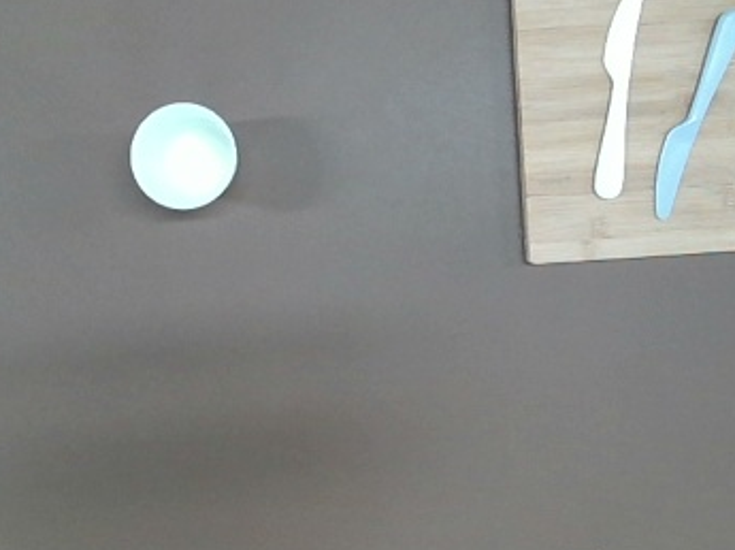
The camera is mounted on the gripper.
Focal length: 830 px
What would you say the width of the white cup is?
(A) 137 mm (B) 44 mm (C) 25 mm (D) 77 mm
(D) 77 mm
